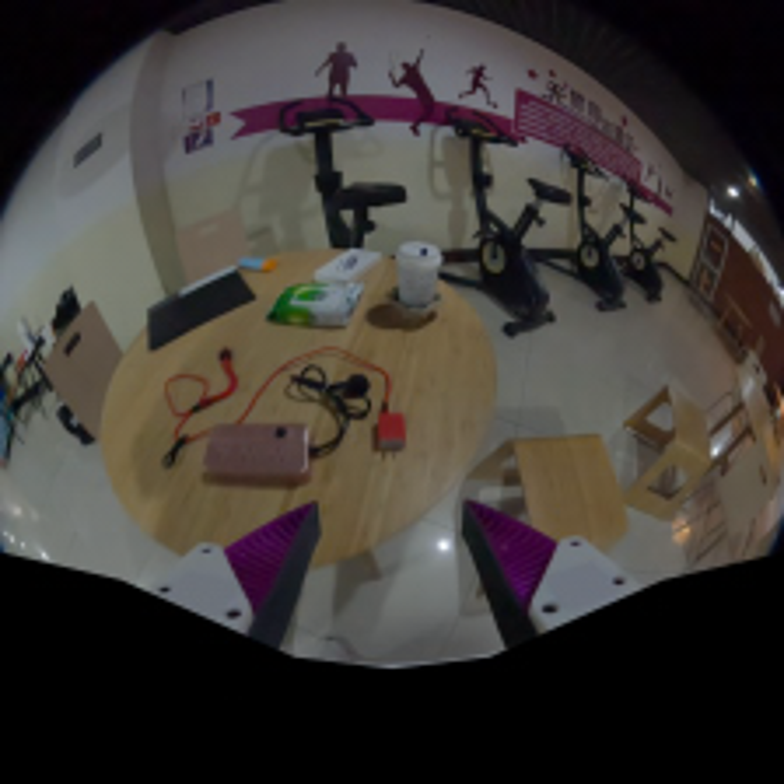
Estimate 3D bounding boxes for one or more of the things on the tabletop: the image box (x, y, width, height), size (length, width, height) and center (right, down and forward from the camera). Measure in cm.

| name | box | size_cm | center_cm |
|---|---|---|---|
| pink power bank | [203, 424, 109, 62] | [16.7, 8.5, 3.5] | [-19.1, 9.2, 40.0] |
| red charger | [378, 410, 28, 42] | [5.1, 4.0, 2.5] | [0.0, 5.8, 44.5] |

